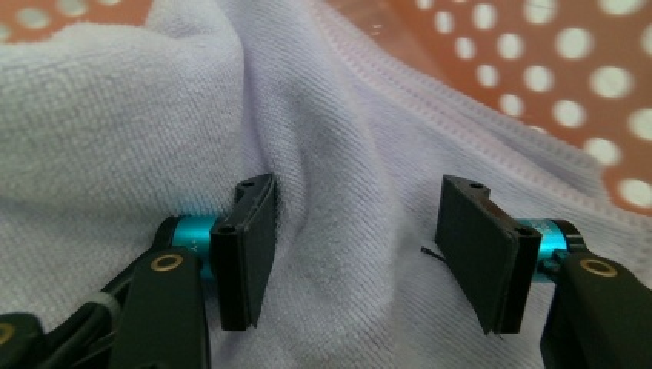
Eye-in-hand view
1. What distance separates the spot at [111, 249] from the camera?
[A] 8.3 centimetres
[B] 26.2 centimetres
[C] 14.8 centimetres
[A]
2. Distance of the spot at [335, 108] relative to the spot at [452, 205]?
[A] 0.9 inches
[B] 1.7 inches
[B]
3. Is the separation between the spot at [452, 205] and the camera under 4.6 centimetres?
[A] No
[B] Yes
[A]
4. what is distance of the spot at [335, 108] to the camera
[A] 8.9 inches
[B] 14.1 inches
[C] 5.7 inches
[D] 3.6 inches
[D]
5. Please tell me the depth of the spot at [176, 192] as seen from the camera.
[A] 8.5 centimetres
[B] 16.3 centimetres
[A]
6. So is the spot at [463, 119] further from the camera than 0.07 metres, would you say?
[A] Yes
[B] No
[A]
